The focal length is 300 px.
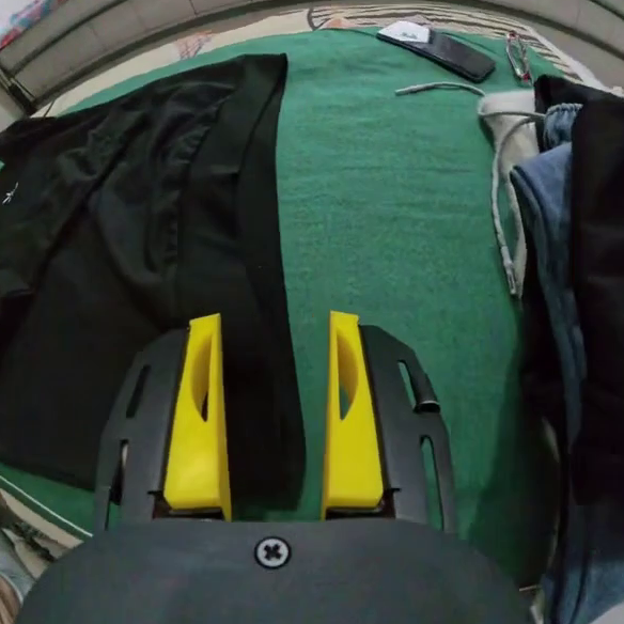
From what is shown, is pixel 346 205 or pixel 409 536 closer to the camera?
pixel 409 536

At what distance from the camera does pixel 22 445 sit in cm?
20.8

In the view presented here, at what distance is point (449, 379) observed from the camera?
0.197 m

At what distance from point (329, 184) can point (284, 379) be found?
0.180 metres

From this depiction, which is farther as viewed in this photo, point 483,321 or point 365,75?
point 365,75

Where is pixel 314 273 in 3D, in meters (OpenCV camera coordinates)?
(0.002, -0.031, 0.239)

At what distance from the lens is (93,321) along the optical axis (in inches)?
10.07

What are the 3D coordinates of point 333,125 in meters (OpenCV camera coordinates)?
(0.027, -0.202, 0.292)

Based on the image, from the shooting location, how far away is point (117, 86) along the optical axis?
1.520 ft

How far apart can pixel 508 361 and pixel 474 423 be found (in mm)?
52

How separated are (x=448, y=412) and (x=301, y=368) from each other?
0.358 ft

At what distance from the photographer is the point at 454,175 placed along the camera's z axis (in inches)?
9.96

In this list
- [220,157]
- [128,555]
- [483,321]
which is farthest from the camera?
[220,157]

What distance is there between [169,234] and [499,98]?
1.248ft

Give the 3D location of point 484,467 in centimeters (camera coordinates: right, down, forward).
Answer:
(12.3, 10.5, 17.4)

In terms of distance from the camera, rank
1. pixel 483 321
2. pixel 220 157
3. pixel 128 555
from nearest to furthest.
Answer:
1. pixel 128 555
2. pixel 483 321
3. pixel 220 157

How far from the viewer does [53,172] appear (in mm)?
335

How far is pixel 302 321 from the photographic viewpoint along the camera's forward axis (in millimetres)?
226

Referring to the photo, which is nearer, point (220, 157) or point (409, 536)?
point (409, 536)

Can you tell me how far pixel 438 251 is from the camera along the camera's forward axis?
23.1cm

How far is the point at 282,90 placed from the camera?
326 millimetres

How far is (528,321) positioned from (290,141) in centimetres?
28.0

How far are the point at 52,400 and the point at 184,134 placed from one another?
343mm
